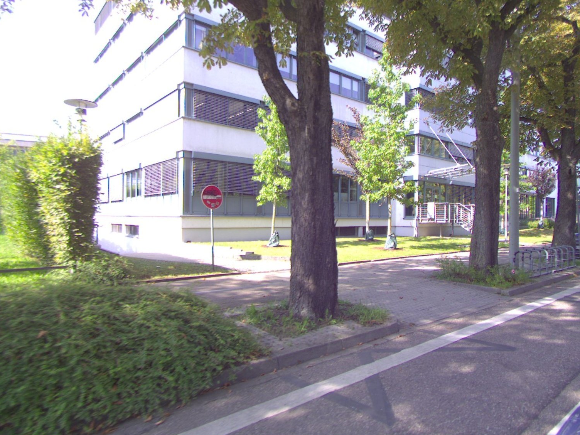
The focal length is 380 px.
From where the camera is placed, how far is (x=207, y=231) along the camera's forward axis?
18.0 meters

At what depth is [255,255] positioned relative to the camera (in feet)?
46.2

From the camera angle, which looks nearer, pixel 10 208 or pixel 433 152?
pixel 10 208

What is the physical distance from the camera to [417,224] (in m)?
26.1

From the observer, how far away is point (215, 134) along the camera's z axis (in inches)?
713

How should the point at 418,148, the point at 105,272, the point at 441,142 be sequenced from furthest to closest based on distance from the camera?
the point at 441,142 → the point at 418,148 → the point at 105,272

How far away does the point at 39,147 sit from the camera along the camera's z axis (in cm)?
852

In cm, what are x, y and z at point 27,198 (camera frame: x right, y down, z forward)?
(-675, -48, 975)

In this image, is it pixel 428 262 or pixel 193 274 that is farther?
pixel 428 262

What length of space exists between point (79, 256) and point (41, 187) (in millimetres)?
1648

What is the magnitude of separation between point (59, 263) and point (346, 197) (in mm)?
18450

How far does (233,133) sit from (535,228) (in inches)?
1075

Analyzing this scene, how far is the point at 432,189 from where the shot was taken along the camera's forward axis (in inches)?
1083

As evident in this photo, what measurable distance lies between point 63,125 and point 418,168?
22.4m

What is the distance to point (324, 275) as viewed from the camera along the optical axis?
9574mm

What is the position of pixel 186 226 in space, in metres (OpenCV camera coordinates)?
(-4.68, 0.40, 17.22)

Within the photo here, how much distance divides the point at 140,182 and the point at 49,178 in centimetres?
1394

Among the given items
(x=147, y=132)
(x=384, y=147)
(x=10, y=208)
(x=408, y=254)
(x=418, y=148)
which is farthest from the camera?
(x=418, y=148)

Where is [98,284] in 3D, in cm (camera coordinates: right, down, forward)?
(-373, 126, 746)

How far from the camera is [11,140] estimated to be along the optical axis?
10059 millimetres

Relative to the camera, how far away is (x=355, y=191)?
25441 millimetres

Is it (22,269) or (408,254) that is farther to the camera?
(408,254)

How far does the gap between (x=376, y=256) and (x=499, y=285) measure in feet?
16.7
